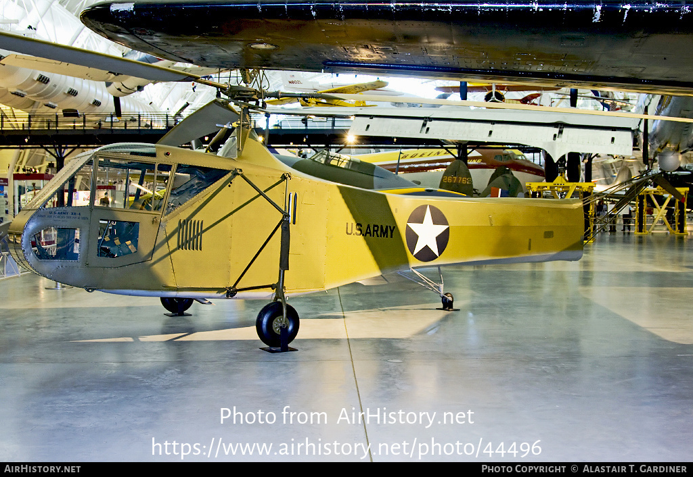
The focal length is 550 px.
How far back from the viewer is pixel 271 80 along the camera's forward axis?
6391 cm

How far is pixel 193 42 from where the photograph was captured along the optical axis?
4348mm

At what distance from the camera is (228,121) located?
6.34 metres

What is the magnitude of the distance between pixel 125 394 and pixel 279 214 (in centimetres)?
267

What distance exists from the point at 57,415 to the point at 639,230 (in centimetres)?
3395

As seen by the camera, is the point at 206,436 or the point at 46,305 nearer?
the point at 206,436

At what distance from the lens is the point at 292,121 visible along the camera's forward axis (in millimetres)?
30422

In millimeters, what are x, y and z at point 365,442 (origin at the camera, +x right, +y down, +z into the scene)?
(118, 1295, 3496)

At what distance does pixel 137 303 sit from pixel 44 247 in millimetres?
3405

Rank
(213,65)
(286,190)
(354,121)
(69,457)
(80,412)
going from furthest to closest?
(354,121), (286,190), (213,65), (80,412), (69,457)

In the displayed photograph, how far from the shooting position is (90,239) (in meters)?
5.42

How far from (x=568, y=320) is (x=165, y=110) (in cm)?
6060

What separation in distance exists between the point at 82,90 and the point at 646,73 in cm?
3397

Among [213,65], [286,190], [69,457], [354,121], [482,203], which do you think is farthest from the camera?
[354,121]

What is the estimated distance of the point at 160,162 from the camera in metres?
5.75

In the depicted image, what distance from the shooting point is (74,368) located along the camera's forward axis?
515 cm

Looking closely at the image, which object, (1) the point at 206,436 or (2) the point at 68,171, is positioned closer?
(1) the point at 206,436

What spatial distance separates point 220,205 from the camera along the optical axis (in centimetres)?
605

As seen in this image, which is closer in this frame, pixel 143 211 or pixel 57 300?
pixel 143 211

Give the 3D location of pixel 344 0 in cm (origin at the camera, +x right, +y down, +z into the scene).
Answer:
(-2, -162, 375)

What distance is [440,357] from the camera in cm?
568

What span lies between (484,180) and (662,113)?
28.8ft

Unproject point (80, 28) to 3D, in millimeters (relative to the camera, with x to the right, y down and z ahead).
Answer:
(-16461, -13031, 34156)
